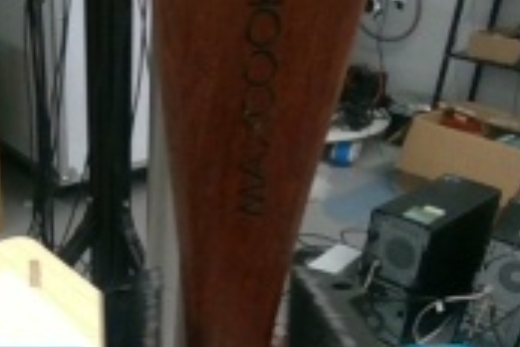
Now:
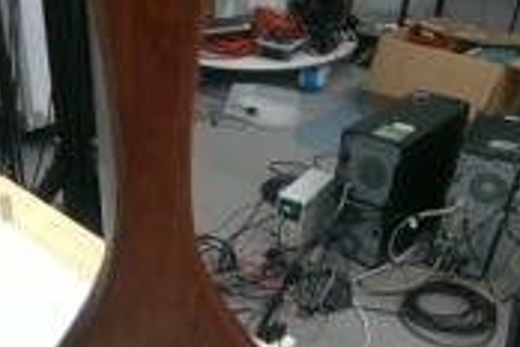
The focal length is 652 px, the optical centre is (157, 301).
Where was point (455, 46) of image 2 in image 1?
[488, 132]
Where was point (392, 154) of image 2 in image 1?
[422, 236]
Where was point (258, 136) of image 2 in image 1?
hidden
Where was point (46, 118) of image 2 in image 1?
[80, 175]
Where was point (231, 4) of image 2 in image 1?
hidden
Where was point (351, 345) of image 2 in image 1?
out of view
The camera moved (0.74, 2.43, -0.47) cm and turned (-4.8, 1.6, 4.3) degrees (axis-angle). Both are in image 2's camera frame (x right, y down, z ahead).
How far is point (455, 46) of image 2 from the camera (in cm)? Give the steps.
Match in image 1: (488, 132)
Lens distortion: small
Corrected for the turn = (488, 132) rotated by (4.8, -1.6, -4.3) degrees = (458, 51)
Disparity in y = 51 - 46 = 5 px, too small to triangulate
Depth by eye ≈ 252.3 cm
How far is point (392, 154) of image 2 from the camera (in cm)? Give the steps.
Match in image 1: (422, 236)
Lens distortion: small
Corrected for the turn = (422, 236) rotated by (4.8, -1.6, -4.3) degrees = (397, 162)
Disparity in y = 162 - 154 = 8 px, too small to triangulate
Depth by eye ≈ 156.7 cm
